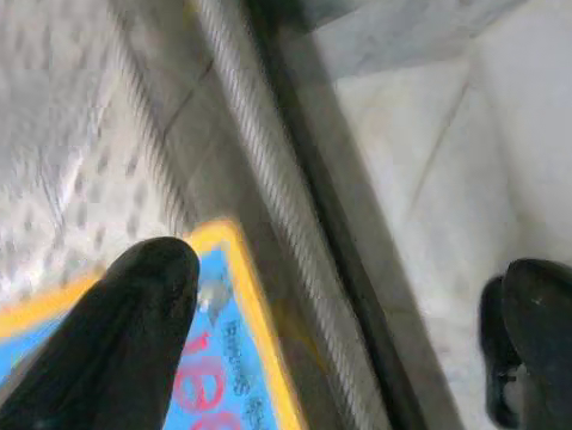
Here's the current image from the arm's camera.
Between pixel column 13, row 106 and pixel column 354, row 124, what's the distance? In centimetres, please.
It comes to 45.3 cm.

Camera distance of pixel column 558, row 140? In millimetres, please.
Estimated at 609 mm.

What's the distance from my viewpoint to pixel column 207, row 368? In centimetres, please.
I'd estimate 24.9 cm.

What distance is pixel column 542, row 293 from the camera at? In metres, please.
Around 0.085 m.

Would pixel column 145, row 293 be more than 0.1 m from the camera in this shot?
No

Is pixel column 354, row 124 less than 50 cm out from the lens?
No

